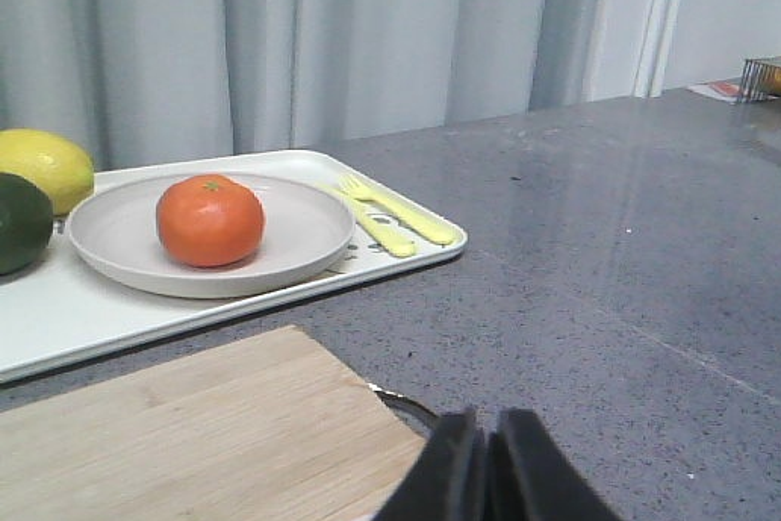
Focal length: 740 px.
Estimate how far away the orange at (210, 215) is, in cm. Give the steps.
Physical span ≈ 6.5 cm
Edges: (210, 174), (210, 265)
Apparent span = 265 − 174 = 91 px
Depth = focal length × physical span ÷ apparent span = 740 × 6.5 ÷ 91 = 52.9 cm
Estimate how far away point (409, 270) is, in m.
0.579
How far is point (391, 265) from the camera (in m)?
0.553
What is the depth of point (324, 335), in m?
0.484
